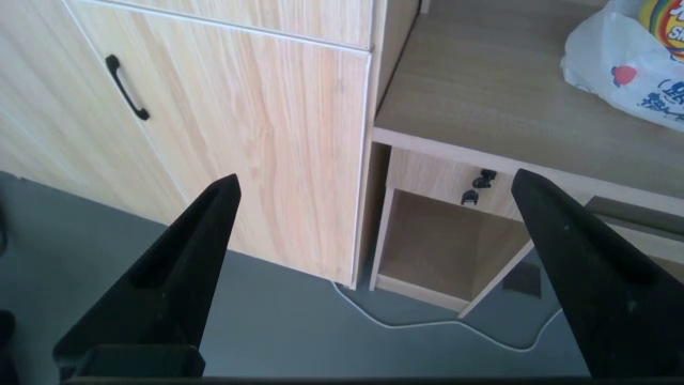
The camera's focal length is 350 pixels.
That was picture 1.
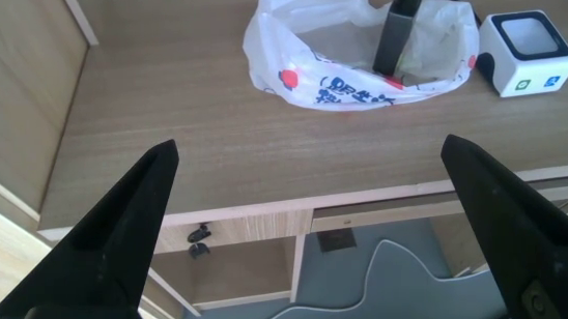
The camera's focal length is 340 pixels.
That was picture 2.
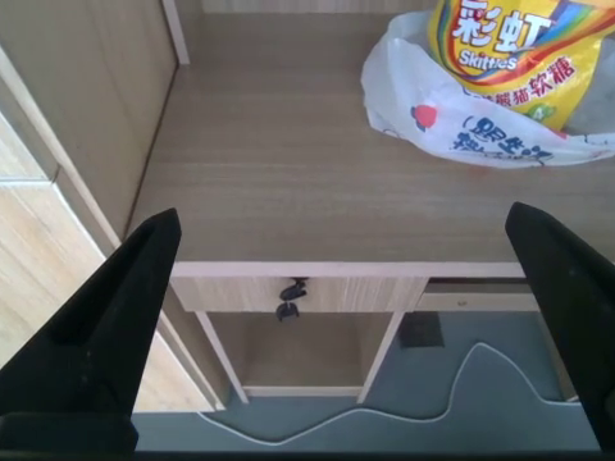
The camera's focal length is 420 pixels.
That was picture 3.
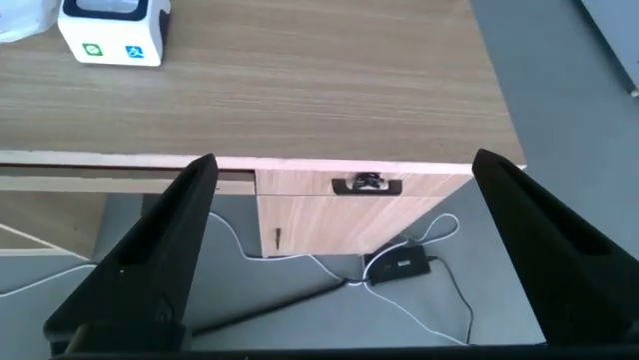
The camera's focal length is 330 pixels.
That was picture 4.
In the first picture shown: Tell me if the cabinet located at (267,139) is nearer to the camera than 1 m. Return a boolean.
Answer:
true
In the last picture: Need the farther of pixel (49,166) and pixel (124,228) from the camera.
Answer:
The more distant is pixel (124,228).
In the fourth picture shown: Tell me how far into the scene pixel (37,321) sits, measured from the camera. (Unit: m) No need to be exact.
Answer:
0.87 m from the camera.
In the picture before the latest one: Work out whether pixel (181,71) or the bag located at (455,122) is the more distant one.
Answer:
Pixel (181,71) is more distant.
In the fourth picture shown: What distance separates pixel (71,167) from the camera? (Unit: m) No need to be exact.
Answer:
I'd say 0.42 m.
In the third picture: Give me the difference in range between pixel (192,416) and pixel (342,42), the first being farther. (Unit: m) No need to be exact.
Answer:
Looks like 0.36 m.
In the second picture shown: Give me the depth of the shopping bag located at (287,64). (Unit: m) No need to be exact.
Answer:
The shopping bag located at (287,64) sits about 0.41 m away.
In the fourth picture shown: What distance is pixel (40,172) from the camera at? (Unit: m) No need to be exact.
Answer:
About 0.42 m from the camera.
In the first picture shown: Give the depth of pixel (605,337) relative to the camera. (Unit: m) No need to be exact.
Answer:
Somewhere near 0.09 m.
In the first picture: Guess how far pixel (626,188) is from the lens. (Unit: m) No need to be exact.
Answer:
Approximately 0.43 m.
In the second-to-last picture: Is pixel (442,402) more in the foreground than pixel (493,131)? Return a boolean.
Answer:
false
